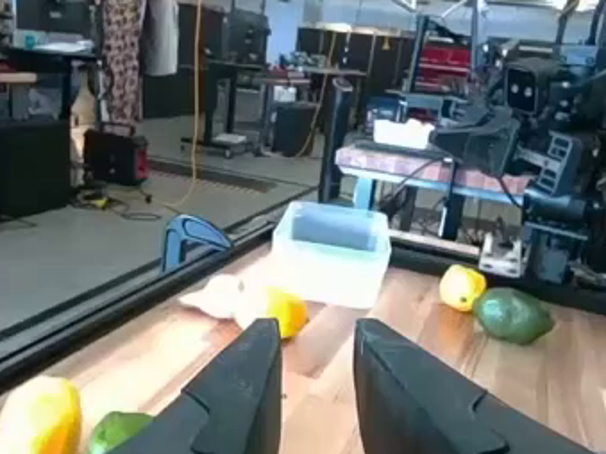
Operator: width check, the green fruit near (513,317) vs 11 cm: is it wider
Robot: no
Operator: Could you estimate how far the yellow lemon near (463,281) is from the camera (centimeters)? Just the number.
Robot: 63.1
